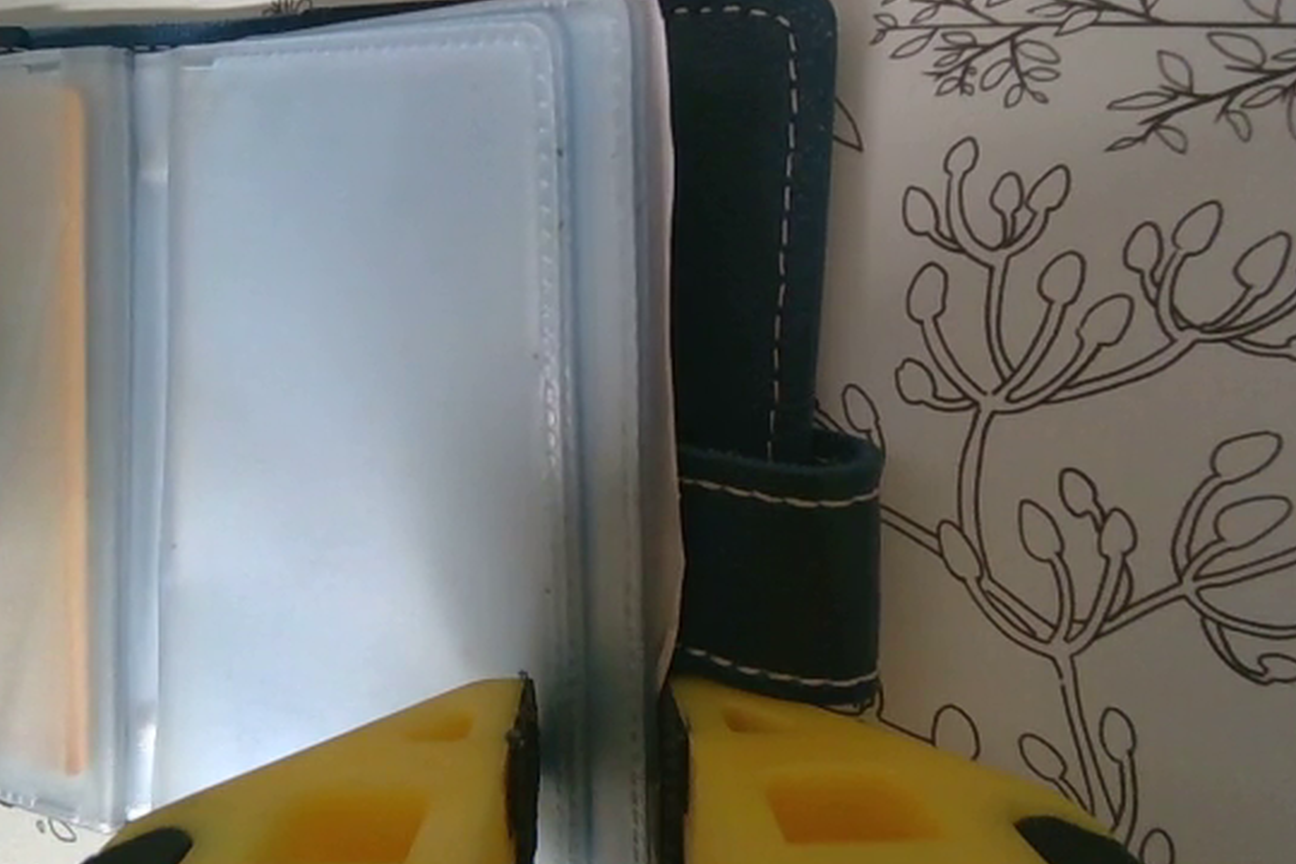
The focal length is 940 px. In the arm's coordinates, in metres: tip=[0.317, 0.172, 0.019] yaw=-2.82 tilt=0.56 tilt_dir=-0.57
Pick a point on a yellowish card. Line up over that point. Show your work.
Yellowish card: pixel (51, 459)
Spot straight below the gripper: (597, 718)
Gap right in the image ≈ -0.070 m
Gap up in the image ≈ 0.024 m
Image right, in the arm's axes = (cos(yaw), sin(yaw)) = (cos(-2.82), sin(-2.82)) = (-0.949, -0.316)
Image up, in the arm's axes = (-sin(yaw), cos(yaw)) = (0.316, -0.949)
Move = gap right × image right + gap up × image up = -0.070 × (-0.949, -0.316) + 0.024 × (0.316, -0.949) = (0.074, -0.001) m
Target = tip + move = (0.317, 0.172) + (0.074, -0.001) = (0.391, 0.171) m
Distance to move = √(0.074² + (-0.001)²) = 0.074 m
Lined up before moving (within 0.02 m)? 0.074 ≥ 0.02, so no
